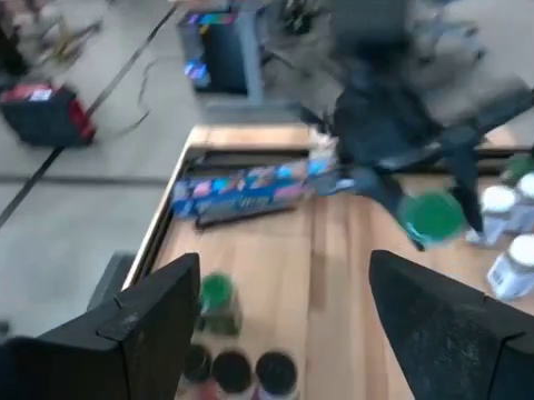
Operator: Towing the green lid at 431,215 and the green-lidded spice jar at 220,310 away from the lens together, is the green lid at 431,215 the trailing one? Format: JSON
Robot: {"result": "yes"}
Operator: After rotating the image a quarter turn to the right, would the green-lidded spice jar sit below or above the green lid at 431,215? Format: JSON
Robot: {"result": "above"}
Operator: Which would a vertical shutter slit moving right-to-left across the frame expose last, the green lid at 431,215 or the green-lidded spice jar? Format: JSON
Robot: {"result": "the green-lidded spice jar"}
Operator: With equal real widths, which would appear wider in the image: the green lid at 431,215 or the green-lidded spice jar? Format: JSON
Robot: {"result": "the green lid"}
